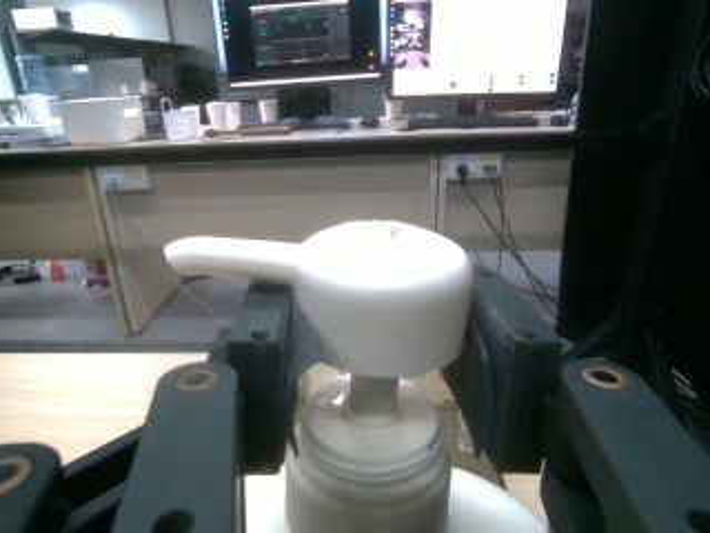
Compare the spot at (624, 125) with the spot at (103, 118): which one is closer to the camera? spot at (624, 125)
Estimate depth: the spot at (291, 194). (Unit: meters) Leave out the unit. 1.61
The spot at (180, 52) is how far from the camera, in meters? Leave out the unit. 4.33
I want to know how far the spot at (105, 61) is from the spot at (624, 125). (Unit: meters) Leave out the unit. 4.84
How far apart, point to point, are the spot at (487, 38) and the spot at (180, 52), in meters? Leave out the unit. 3.53
The spot at (105, 61) closer than 10 m to the lens? Yep.
Could you work out the distance between the spot at (291, 194) and the spot at (156, 198), in meters? Leave out the unit. 0.48
